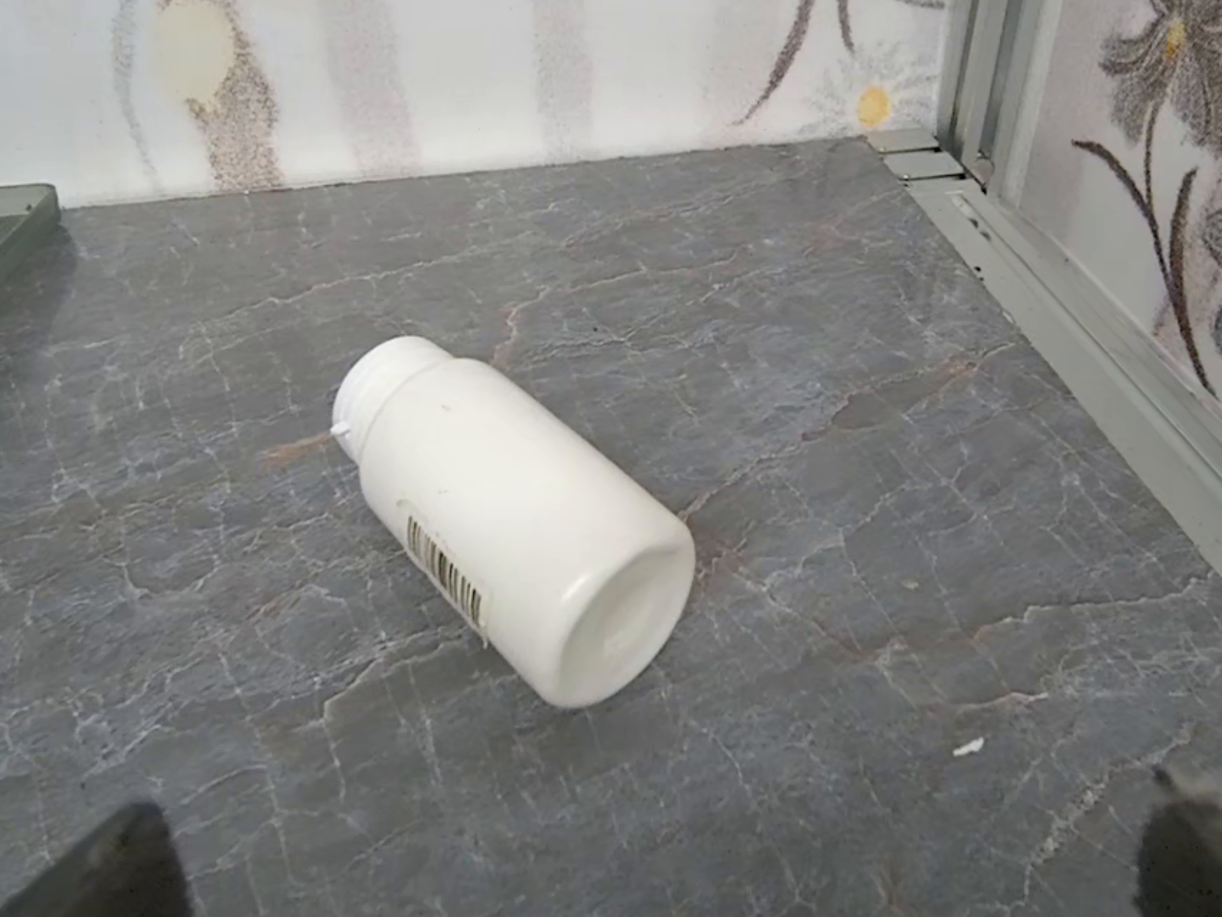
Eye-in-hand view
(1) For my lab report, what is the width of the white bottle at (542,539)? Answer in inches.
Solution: About 1.9 inches across.
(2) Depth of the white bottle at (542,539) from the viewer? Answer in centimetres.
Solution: Estimated at 22.5 centimetres.
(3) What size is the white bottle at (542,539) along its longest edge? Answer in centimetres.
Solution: 11.5 centimetres or so.
